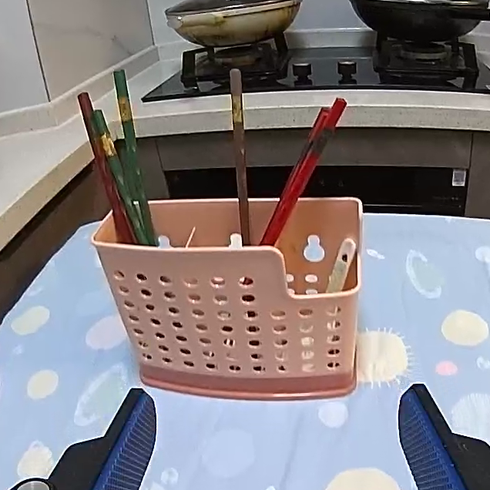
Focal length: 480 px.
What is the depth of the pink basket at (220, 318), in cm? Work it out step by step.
Physical span ~ 17.6 cm
Edge pixels: (115, 298), (357, 298)
Span in the image = 357 - 115 = 242 px
Distance = focal length * physical span / span in the image = 480 * 17.6 / 242 = 34.9 cm
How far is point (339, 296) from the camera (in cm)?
31.1
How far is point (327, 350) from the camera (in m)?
0.348
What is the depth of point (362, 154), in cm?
83.4
